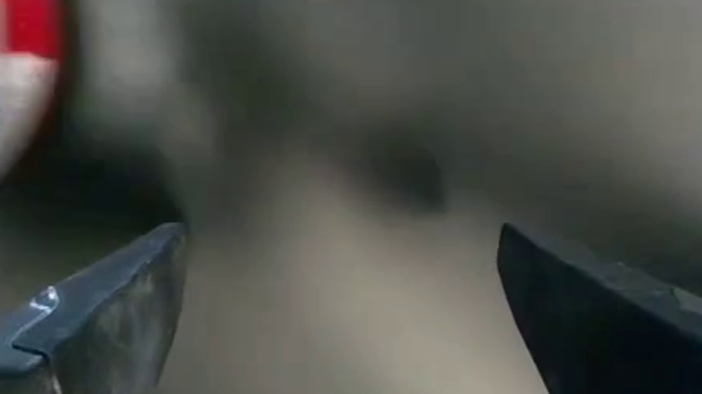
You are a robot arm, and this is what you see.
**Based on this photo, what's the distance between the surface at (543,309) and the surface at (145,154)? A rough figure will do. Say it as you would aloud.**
eight centimetres

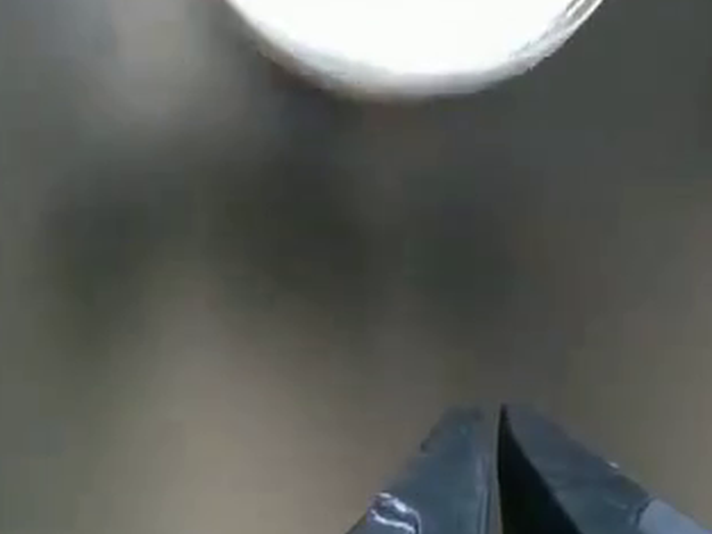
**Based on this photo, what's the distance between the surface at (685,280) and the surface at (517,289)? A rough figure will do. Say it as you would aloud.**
five centimetres

